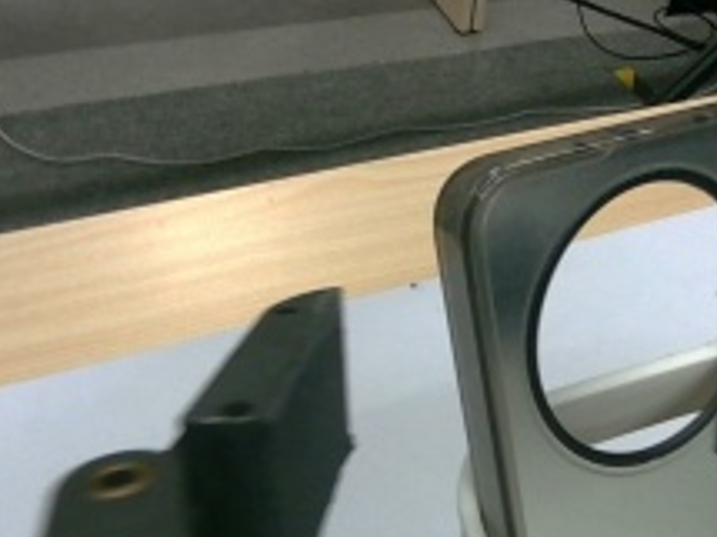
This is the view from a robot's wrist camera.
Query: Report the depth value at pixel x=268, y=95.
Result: 1.52m
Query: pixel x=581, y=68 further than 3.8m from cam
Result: nope
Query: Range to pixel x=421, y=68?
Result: 1.59m
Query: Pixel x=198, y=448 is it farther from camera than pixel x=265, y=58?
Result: nope
